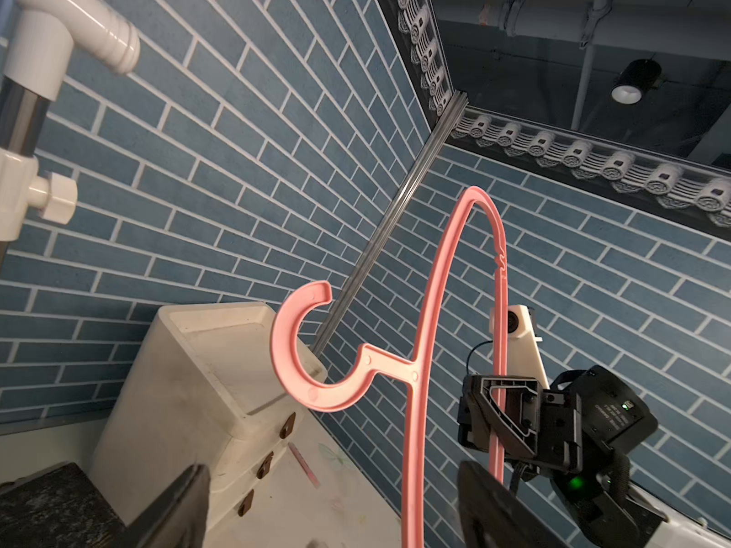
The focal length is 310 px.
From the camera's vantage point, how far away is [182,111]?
40.9 cm

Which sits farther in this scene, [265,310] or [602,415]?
[265,310]

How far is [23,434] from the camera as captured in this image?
39.5 centimetres

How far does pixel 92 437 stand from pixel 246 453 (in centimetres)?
32.3

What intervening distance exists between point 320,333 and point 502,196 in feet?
2.034

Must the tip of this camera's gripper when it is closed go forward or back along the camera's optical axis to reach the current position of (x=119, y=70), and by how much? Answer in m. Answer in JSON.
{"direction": "forward", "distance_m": 0.089}

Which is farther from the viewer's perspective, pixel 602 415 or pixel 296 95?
pixel 296 95

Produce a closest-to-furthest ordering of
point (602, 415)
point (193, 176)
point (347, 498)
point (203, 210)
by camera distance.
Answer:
1. point (602, 415)
2. point (193, 176)
3. point (203, 210)
4. point (347, 498)

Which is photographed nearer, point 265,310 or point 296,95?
point 296,95

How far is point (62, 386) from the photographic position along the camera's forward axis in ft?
1.456

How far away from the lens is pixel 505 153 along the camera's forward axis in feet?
2.750

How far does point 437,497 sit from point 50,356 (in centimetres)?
85.6

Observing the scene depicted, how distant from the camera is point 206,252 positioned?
21.00 inches

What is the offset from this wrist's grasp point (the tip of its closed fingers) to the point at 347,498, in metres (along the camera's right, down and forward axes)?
(-0.032, 0.431, 0.589)

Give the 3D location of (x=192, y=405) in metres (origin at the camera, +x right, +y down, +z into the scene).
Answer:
(-0.209, 0.149, 0.343)

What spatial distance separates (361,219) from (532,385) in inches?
25.35

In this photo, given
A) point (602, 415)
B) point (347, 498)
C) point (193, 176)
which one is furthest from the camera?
point (347, 498)

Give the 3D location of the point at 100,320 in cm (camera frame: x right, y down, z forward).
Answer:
(-42.7, 7.0, 44.8)

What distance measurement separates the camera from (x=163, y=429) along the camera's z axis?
35.2cm

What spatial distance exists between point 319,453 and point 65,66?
2.642 feet

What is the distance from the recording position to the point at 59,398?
44.8cm

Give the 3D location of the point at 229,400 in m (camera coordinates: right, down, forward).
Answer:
(-0.161, 0.140, 0.339)

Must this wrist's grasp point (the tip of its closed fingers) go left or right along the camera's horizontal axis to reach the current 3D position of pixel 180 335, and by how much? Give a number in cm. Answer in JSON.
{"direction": "left", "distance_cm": 22.4}

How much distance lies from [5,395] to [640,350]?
3.634 ft

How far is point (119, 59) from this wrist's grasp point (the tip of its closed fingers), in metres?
0.239

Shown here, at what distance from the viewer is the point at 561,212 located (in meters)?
0.764

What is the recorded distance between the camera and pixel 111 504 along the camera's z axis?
0.369 meters
